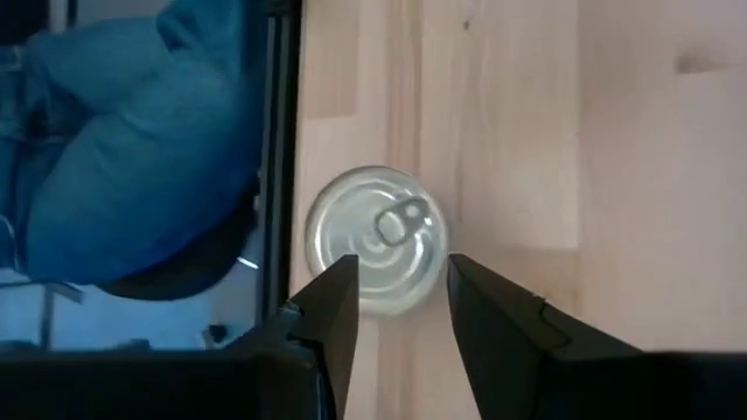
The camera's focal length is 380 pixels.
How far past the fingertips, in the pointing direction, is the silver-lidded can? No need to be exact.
4 inches
